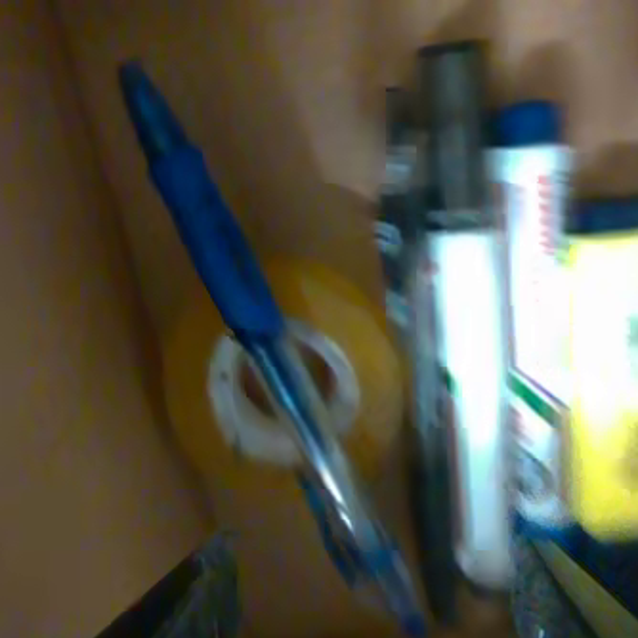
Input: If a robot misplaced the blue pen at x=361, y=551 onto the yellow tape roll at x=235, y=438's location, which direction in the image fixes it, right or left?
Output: Right.
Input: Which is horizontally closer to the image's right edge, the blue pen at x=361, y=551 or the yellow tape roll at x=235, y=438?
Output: The blue pen.
